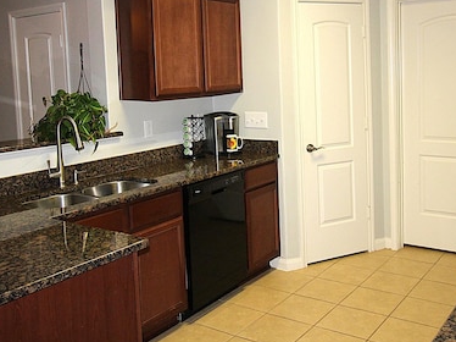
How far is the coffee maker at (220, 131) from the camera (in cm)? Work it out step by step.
Endpoints: (221, 111), (221, 153)
Physical span ≈ 32.8 cm
Span in pixels = 153 − 111 = 42 px
Focal length ≈ 510 px
Depth = focal length × physical span / span in pixels = 510 × 32.8 / 42 = 398.3 cm
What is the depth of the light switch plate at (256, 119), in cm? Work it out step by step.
Endpoints: (244, 120), (268, 120)
Physical span ≈ 19.2 cm
Span in pixels = 268 − 244 = 24 px
Depth = focal length × physical span / span in pixels = 510 × 19.2 / 24 = 408.0 cm
